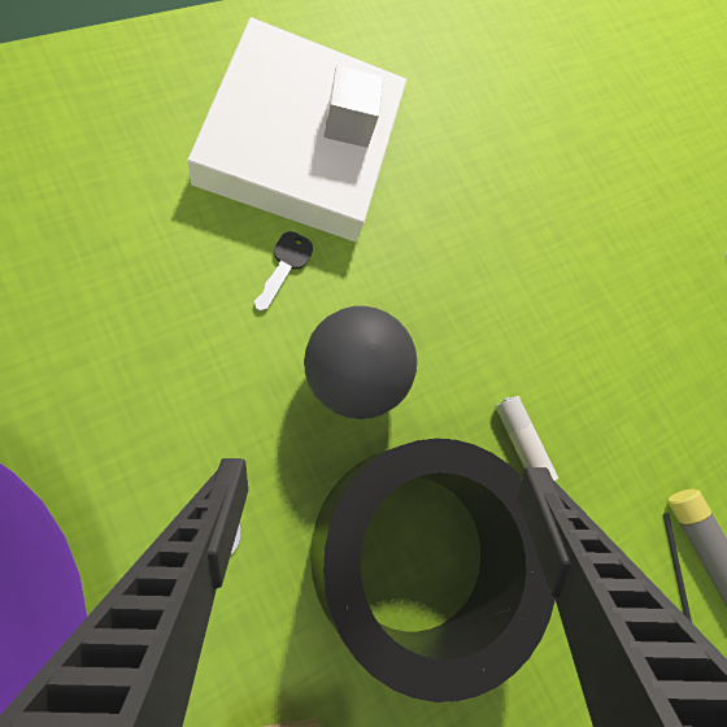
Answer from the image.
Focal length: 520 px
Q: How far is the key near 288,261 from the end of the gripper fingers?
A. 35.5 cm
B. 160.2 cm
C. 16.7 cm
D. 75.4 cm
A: C.
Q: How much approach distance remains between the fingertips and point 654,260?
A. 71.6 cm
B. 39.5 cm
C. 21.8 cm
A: C.
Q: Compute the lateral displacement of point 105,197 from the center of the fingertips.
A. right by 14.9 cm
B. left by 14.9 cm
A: B.
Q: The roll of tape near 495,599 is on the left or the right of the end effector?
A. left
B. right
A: B.
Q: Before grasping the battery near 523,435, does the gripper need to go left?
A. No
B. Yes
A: A.
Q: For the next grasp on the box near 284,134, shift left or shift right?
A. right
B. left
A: B.
